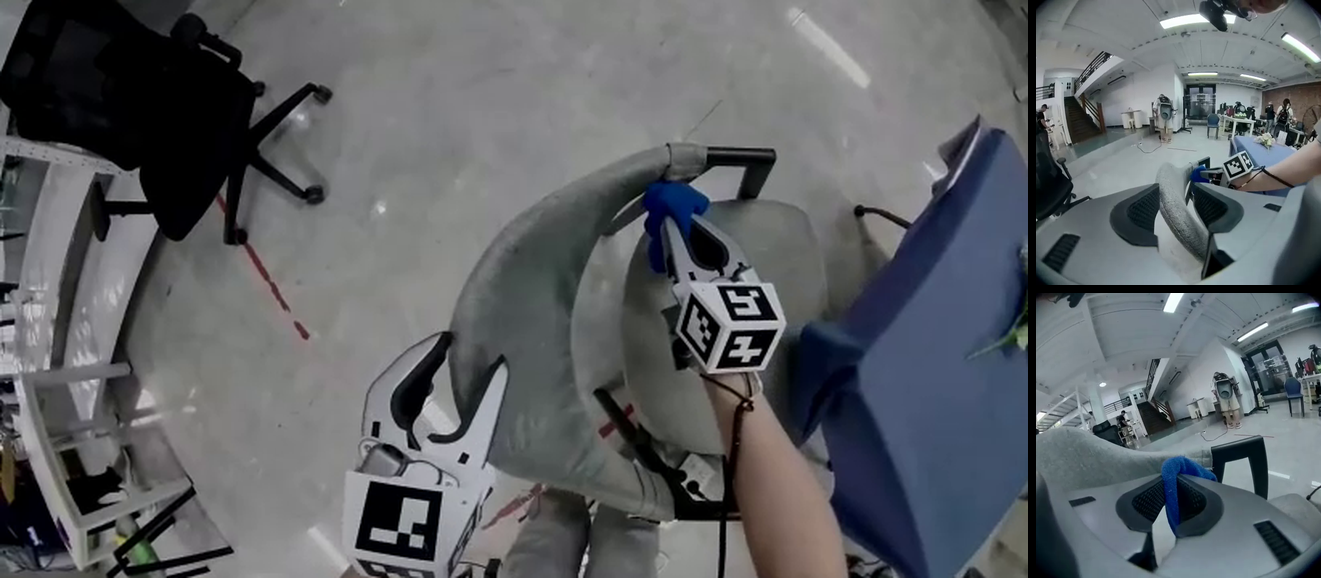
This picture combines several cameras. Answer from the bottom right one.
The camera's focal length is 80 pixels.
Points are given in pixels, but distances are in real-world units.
direct distance the spot at pixel 1222,374–the spot at pixel 1201,422:
1.53 meters.
camera-to-spot at pixel 1227,392 distance:
1.48 meters.
nearer item, the spot at pixel 1100,433 vs the spot at pixel 1222,374:
The spot at pixel 1100,433.
